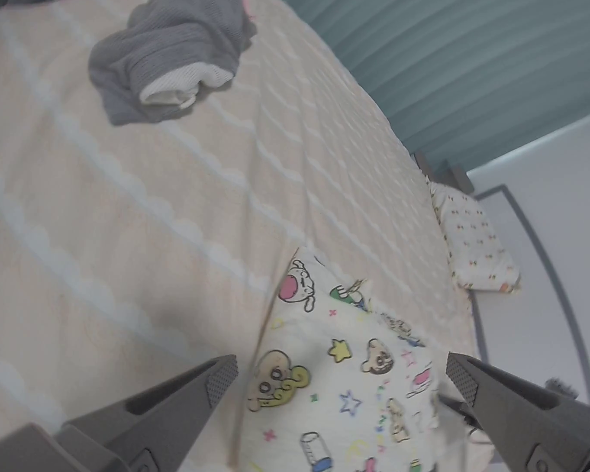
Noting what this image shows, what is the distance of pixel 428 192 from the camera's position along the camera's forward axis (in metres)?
1.043

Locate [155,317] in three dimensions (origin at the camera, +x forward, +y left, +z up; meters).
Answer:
(0.136, 0.095, -0.052)

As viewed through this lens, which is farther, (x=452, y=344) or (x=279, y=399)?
(x=452, y=344)

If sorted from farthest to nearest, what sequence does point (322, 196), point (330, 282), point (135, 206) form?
point (322, 196) > point (330, 282) > point (135, 206)

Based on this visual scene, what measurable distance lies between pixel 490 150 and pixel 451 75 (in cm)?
64.6

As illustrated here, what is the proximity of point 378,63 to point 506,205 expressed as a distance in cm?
113.9

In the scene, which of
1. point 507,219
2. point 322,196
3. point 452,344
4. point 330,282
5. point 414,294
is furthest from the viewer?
point 507,219

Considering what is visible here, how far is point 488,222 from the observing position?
0.947 metres

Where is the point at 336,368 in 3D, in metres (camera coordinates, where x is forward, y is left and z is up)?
(0.159, -0.029, -0.105)

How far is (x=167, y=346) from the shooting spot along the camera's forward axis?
0.132 metres

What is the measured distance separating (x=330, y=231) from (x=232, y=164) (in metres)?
0.150

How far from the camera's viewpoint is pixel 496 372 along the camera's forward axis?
0.047 metres

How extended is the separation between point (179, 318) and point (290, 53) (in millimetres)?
618

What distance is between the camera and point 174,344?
0.447 ft

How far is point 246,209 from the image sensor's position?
0.223 metres

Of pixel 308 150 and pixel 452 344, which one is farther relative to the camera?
pixel 452 344

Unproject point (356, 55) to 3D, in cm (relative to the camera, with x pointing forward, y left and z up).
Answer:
(104.1, -29.9, 103.4)

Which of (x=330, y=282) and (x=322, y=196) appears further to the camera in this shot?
(x=322, y=196)

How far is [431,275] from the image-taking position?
21.57 inches

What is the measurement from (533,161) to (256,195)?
177.9cm

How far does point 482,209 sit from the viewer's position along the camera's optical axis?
1.030 meters

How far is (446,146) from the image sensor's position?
1.296 meters

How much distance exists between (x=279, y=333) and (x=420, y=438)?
9.10 inches
